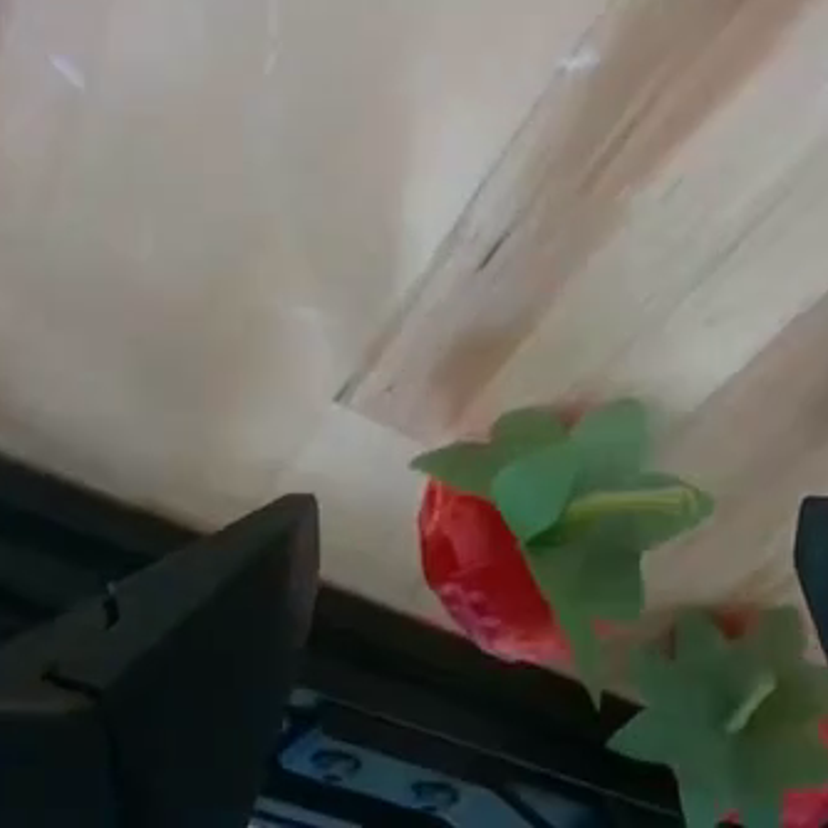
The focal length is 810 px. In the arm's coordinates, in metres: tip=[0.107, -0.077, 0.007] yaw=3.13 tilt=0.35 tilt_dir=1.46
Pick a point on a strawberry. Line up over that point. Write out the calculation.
Strawberry: at (487, 566)
Where the gripper would land: (561, 529)
Error right in the picture ≈ -0.010 m
Error up in the picture ≈ -0.004 m
Picture right, in the arm's axes = (cos(yaw), sin(yaw)) = (cos(3.13), sin(3.13)) = (-1.000, 0.012)
Picture up, in the arm's axes = (-sin(yaw), cos(yaw)) = (-0.012, -1.000)
Move = error right × picture right + error up × picture up = -0.010 × (-1.000, 0.012) + (-0.004) × (-0.012, -1.000) = (0.010, 0.004) m
Goal = tip + move = (0.107, -0.077) + (0.010, 0.004) = (0.117, -0.073) m
Distance to move = √(0.010² + 0.004²) = 0.011 m
Lined up already (within 0.02 m)? 0.011 < 0.02, so yes
